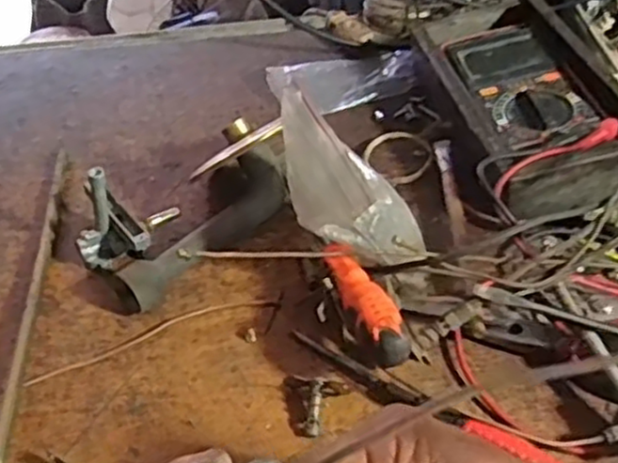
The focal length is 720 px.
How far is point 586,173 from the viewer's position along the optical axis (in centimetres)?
48.4

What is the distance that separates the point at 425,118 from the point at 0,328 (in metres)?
0.372

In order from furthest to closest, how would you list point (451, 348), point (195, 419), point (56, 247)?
point (56, 247)
point (451, 348)
point (195, 419)

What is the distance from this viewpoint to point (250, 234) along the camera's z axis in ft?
1.639

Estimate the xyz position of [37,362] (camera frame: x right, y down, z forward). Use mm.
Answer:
(-165, 79, 417)

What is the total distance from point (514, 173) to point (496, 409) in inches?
6.10

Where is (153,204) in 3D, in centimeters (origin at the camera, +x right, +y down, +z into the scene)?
(-11.6, -2.0, 52.5)

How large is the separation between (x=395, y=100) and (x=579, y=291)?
23.8cm

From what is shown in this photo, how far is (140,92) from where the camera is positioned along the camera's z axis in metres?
0.626

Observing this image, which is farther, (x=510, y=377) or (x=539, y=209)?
(x=539, y=209)

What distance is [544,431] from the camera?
15.96 inches

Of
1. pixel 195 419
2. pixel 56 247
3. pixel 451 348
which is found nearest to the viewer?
pixel 195 419

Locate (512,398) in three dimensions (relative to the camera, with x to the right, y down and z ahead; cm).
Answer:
(11.2, 9.4, 42.2)

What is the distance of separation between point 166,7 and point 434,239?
1.739 meters

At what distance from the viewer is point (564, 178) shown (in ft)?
1.600

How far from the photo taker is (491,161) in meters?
0.495

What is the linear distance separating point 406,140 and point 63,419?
1.106 feet

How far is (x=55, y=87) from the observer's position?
0.637m

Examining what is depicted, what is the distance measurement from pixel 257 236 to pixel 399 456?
24.0cm

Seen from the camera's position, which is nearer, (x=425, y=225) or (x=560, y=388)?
(x=560, y=388)

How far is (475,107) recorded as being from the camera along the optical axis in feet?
1.764

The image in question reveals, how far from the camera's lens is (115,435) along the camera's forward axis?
38.7cm

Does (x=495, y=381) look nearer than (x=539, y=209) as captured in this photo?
Yes
